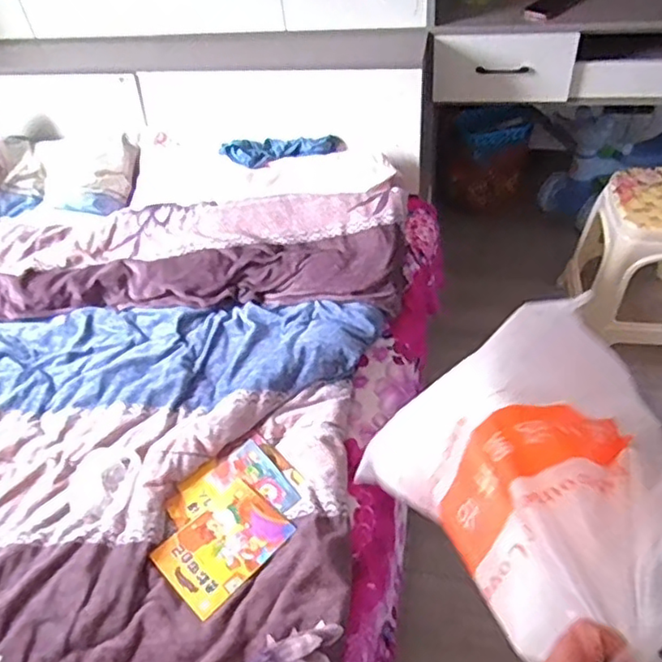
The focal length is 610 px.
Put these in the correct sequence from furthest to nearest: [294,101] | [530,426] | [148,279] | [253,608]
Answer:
1. [294,101]
2. [148,279]
3. [253,608]
4. [530,426]

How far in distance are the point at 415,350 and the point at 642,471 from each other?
34.76 inches

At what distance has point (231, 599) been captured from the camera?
91.2 cm

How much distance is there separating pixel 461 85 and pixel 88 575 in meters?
1.401

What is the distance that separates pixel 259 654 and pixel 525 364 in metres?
0.539

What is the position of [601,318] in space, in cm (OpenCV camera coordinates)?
(74.3, -3.5, 168.3)

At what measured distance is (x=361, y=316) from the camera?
49.02 inches

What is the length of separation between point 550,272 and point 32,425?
5.995ft

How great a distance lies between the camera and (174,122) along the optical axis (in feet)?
5.408

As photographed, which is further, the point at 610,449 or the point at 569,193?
the point at 569,193

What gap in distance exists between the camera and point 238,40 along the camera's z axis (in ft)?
5.583

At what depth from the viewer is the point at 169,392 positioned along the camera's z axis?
1.207 metres

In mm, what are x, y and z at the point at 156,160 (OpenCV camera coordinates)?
(-471, -462, 1657)

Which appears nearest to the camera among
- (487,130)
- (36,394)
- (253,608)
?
(253,608)

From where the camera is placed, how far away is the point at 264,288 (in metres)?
1.354

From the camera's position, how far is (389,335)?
129.7 centimetres

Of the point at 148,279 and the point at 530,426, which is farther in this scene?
the point at 148,279

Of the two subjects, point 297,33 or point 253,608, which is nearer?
point 253,608

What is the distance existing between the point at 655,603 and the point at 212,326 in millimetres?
1081

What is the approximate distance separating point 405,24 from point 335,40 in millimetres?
192

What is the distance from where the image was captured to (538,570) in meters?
0.434

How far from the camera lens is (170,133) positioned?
5.425ft

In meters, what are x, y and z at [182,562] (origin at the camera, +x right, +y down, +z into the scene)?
(-0.233, 0.365, 0.965)
